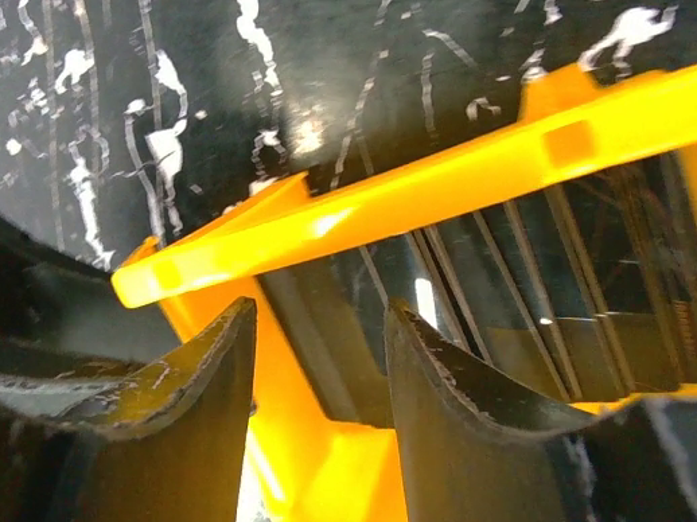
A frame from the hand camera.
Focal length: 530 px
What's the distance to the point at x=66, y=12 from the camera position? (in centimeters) 18.8 cm.
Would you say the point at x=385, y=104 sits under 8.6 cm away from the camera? Nope.
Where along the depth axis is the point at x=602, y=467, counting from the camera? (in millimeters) 42 mm.
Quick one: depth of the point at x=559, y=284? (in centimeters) 17.2 cm.
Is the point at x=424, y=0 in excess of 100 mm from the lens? Yep.
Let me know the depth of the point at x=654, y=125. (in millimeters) 83 mm.
